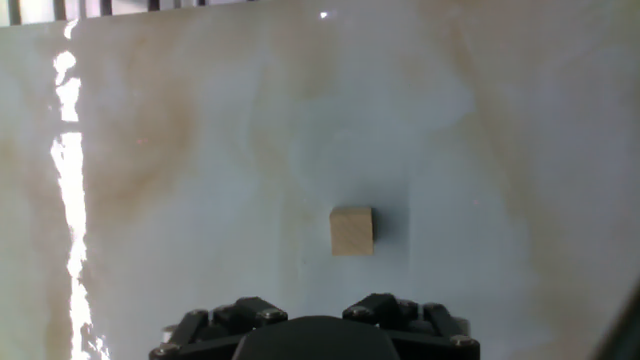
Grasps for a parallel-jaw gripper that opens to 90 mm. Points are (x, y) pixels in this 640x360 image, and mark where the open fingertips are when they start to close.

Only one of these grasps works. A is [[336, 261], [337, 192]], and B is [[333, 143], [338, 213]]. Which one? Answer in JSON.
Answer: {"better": "A", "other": "finger_hits_object"}

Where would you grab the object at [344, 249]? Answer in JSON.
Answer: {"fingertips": [[318, 228], [386, 226]]}

